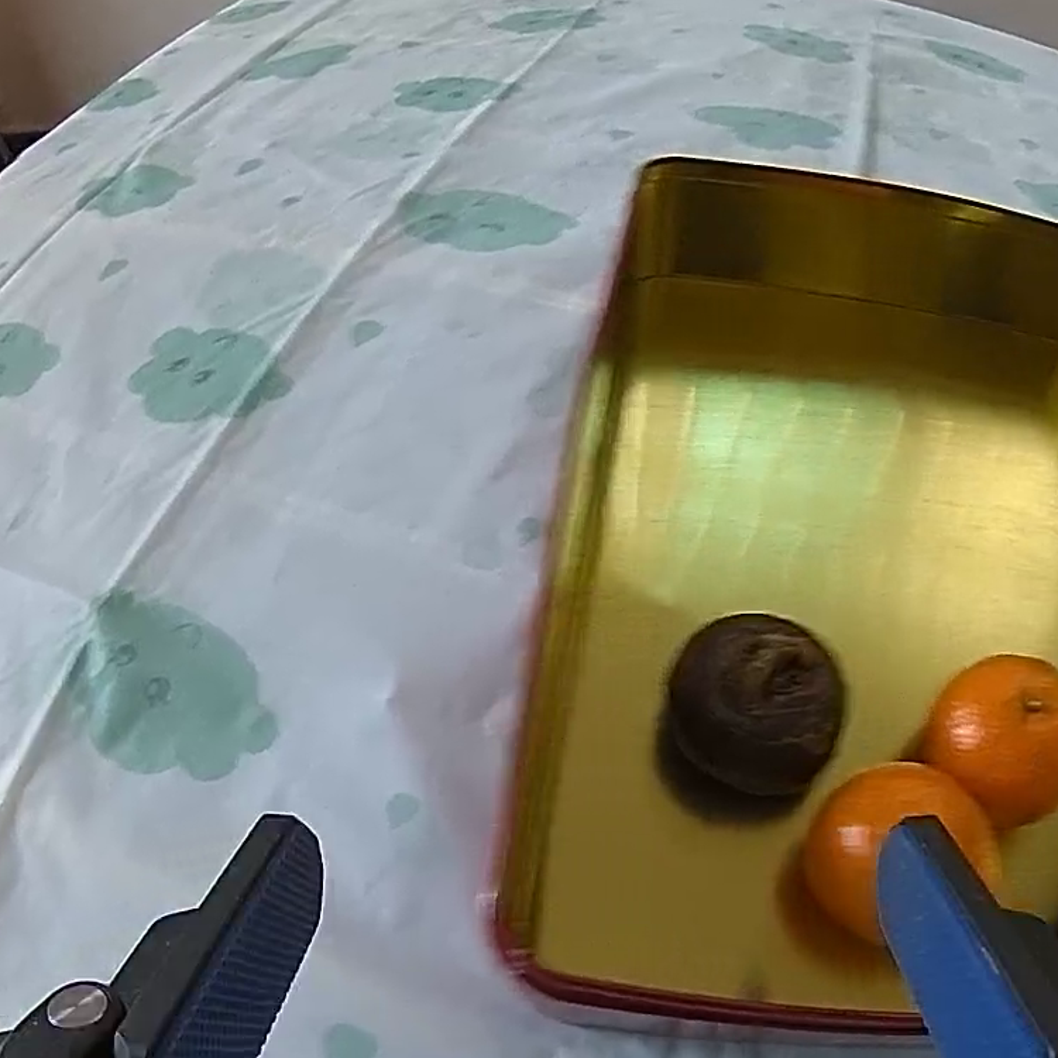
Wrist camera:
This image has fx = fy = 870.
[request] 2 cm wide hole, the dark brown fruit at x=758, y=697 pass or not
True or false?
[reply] false
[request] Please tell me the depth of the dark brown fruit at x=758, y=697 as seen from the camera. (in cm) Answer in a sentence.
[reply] The camera sees the dark brown fruit at x=758, y=697 at a depth of 17.1 cm.
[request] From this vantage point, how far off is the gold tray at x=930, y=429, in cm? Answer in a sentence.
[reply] The distance between the camera and the gold tray at x=930, y=429 comes out to 24.9 cm.
